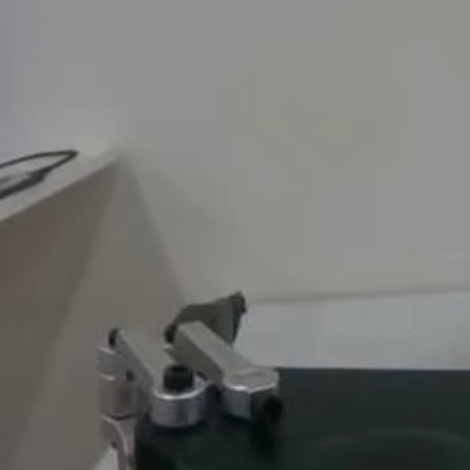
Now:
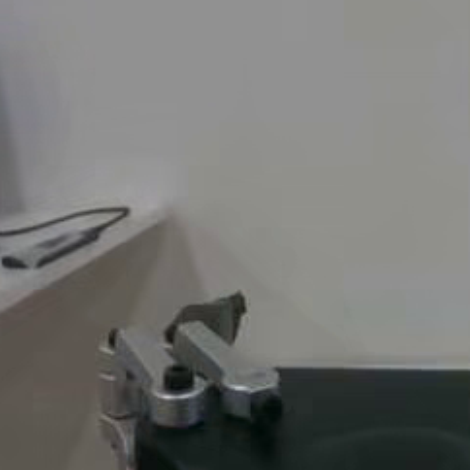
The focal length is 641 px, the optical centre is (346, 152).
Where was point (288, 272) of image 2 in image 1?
[243, 212]
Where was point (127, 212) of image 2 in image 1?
[74, 155]
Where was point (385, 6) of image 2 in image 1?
out of view
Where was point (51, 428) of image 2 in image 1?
[9, 377]
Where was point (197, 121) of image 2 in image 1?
[144, 60]
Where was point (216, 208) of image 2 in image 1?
[167, 149]
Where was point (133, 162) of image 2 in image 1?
[79, 104]
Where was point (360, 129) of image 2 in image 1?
[311, 64]
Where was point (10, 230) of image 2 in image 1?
out of view
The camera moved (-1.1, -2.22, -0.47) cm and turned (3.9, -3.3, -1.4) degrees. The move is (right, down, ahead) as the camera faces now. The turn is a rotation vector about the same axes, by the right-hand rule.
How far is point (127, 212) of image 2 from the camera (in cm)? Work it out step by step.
In image 1: (74, 155)
Lens distortion: small
Corrected for the turn = (74, 155) rotated by (-3.9, 3.3, 1.4) degrees = (116, 192)
Disparity in y = 192 - 212 = -20 px
Pixels from centre = 192 - 152 = 40 px
Depth = (focal length · move down - pixels from centre · move ahead) / disparity = (641 · (-2.22) - 40 · (-0.47)) / (-20) = (-1423.02 - (-18.8)) / (-20) = -1404.22 / (-20) = 70.2 cm
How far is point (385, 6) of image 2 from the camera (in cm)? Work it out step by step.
In image 1: out of view, so can't triangulate
Depth by eye ≈ 68.6 cm
